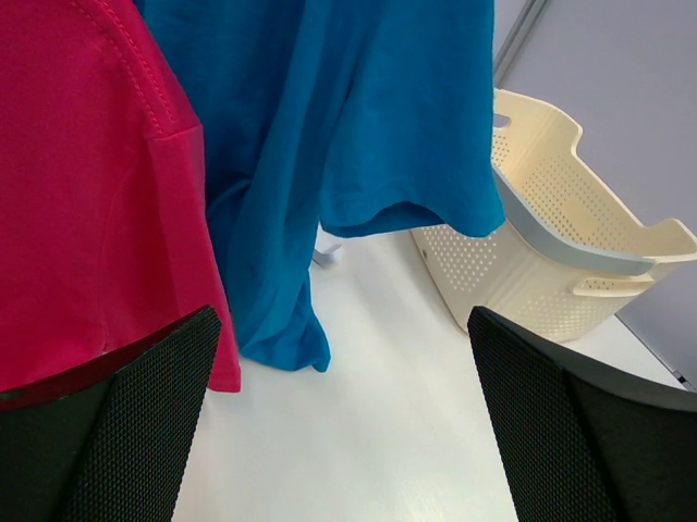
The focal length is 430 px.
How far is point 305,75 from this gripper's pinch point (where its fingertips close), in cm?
14.4

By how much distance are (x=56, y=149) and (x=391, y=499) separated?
37.2 cm

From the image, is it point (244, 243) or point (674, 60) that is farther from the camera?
point (674, 60)

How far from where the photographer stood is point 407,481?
0.400 metres

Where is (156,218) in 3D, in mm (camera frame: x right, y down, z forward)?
(-109, -26, 237)

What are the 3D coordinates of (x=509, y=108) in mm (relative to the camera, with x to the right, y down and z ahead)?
(264, -261, 700)

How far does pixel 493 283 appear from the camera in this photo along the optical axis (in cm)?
49.1

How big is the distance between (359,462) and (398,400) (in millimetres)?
83

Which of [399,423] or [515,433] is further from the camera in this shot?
[399,423]

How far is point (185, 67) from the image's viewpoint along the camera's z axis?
0.241 metres

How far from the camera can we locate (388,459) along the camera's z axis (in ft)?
1.343

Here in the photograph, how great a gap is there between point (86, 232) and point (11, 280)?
7.0 cm

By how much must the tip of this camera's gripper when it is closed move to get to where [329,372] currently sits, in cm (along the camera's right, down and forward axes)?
(-2.0, 9.6, 30.5)

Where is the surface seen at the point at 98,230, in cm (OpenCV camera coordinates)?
(-14.4, -2.0, 24.1)

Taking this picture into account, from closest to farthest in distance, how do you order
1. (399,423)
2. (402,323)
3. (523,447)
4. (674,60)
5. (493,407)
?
(523,447) < (493,407) < (399,423) < (402,323) < (674,60)

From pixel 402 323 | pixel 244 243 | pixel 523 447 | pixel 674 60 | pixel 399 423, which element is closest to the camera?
pixel 523 447

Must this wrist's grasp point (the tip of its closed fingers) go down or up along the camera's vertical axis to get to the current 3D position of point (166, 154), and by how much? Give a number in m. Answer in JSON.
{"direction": "up", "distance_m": 0.073}

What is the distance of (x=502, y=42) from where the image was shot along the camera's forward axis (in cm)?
85.3

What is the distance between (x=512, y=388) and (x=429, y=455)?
35.0 centimetres

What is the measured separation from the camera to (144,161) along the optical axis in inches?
8.50

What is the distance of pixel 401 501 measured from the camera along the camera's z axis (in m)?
0.385

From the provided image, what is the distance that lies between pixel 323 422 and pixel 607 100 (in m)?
0.726

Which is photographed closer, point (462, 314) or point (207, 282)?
point (207, 282)

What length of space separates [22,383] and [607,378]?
38.3 centimetres

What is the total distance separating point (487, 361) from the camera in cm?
13.6

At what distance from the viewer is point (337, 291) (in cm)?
53.6

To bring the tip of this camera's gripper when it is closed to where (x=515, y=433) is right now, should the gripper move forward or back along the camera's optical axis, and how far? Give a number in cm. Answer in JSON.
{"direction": "back", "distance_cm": 3.6}
